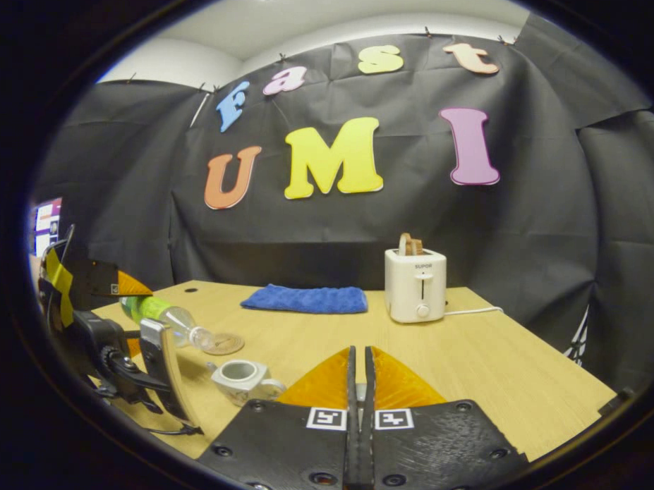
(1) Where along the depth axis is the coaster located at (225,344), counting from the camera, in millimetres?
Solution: Looks like 358 mm.
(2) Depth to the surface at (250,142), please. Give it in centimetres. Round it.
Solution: Roughly 86 cm from the viewpoint.
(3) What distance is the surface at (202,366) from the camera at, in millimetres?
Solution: Somewhere near 279 mm.
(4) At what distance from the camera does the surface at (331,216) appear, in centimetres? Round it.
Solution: I'd say 72 cm.
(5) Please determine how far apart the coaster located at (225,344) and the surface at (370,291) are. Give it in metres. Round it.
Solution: Around 0.48 m, point to point.
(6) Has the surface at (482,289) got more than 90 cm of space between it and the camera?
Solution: no
